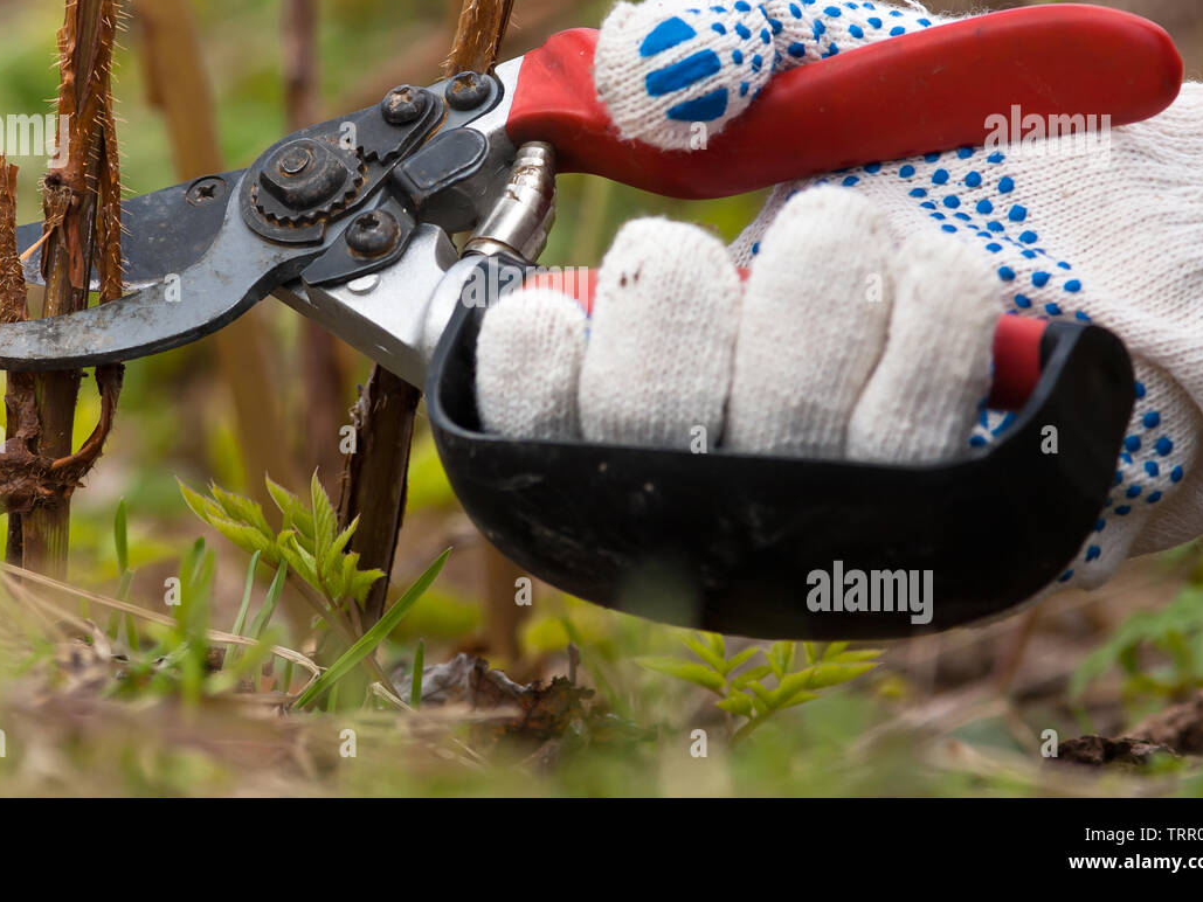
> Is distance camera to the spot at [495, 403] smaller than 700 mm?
yes
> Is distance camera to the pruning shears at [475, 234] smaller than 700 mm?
yes
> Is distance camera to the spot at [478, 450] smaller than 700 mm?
yes
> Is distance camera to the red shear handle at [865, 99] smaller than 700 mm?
yes
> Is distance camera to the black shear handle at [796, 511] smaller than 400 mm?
yes
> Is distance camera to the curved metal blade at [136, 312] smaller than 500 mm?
yes
